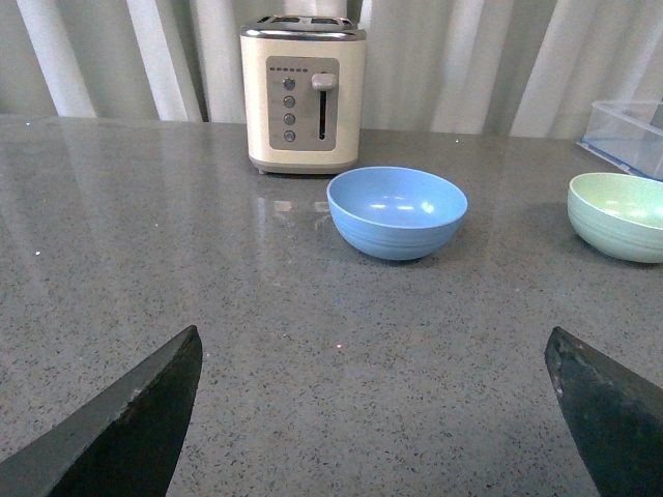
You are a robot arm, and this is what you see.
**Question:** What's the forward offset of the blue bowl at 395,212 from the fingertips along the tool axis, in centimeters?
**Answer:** 34.6

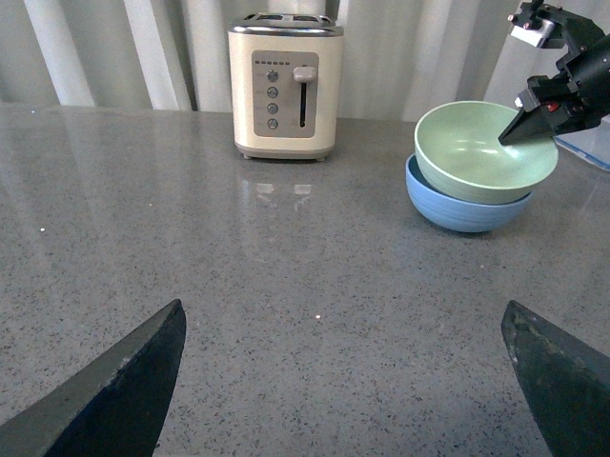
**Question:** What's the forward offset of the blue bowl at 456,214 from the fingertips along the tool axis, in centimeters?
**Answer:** 26.3

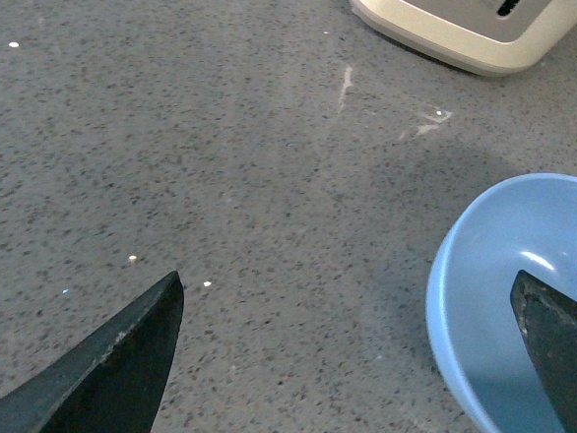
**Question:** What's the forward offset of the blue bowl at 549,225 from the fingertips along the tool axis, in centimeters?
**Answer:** 10.2

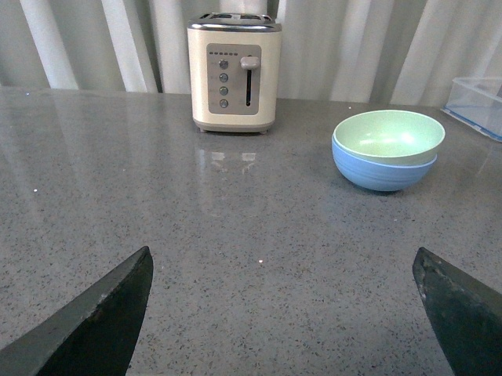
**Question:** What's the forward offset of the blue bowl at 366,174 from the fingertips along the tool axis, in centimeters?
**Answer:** 26.6

